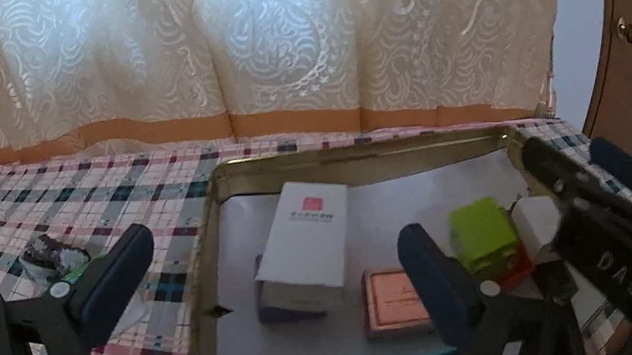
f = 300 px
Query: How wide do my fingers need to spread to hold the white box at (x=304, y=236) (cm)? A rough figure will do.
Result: 4 cm
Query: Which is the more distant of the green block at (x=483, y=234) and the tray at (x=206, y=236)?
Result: The tray
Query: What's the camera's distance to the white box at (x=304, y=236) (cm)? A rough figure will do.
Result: 14 cm
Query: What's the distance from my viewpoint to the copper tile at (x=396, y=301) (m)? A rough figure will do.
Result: 0.13 m
